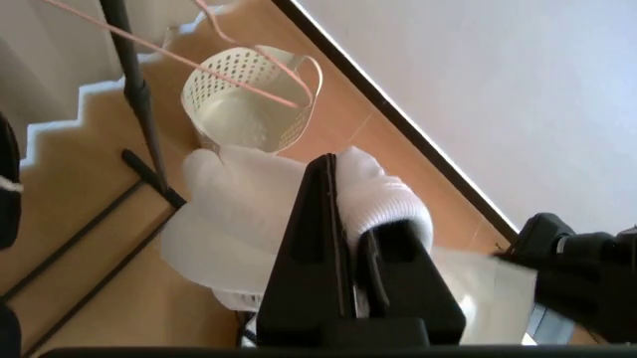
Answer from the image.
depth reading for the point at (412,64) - 134.7 centimeters
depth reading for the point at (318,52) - 158.2 centimeters
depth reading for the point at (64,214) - 105.8 centimeters
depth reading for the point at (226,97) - 131.4 centimeters
